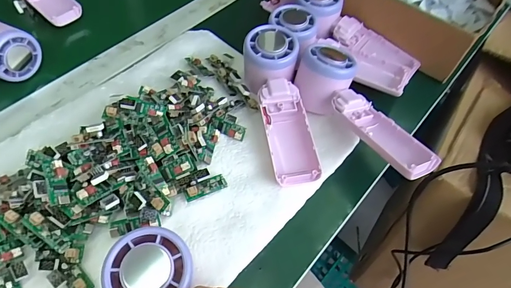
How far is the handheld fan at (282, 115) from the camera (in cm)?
34.5
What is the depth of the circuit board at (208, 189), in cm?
31.3
